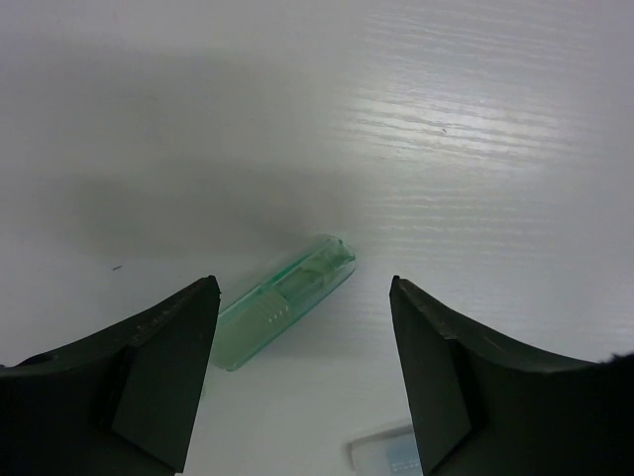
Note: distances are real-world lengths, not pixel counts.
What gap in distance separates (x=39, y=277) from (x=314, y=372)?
0.140 metres

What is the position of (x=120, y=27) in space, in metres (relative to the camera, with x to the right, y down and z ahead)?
(-0.080, -0.084, 0.153)

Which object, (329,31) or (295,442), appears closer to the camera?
(329,31)

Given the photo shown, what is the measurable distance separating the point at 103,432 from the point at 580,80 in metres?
0.208

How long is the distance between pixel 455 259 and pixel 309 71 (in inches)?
4.27

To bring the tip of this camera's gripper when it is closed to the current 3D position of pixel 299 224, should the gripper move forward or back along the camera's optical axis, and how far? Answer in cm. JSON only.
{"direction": "forward", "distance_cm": 3.0}

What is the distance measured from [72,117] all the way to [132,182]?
0.114 feet

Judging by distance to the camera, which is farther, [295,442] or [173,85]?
[295,442]

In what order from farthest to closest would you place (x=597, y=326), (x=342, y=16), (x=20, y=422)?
(x=597, y=326) → (x=342, y=16) → (x=20, y=422)

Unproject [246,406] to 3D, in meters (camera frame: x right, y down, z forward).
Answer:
(-0.040, 0.089, 0.205)

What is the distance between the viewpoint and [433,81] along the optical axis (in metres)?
0.164

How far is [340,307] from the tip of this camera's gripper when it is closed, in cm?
4.8

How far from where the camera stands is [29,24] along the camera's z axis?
0.496 ft

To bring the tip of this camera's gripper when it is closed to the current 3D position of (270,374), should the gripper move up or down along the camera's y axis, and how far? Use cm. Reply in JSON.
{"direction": "down", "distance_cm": 5.2}

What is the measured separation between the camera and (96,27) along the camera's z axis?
0.153 meters

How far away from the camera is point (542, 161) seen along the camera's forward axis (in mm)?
175

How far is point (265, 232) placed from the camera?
0.588 ft

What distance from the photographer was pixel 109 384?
0.074 meters

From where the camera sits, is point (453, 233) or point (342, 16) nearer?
point (342, 16)

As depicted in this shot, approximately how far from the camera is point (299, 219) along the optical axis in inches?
7.01

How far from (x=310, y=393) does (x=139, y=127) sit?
153mm

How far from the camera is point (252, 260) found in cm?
18.2

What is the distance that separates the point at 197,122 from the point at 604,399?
0.532 feet

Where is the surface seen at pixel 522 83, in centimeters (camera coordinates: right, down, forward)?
(8.7, -6.7, 16.6)

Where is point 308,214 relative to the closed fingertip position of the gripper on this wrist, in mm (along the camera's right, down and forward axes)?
(1, -29, 28)

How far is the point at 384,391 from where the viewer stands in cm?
20.6

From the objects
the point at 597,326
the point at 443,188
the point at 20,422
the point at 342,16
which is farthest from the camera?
the point at 597,326
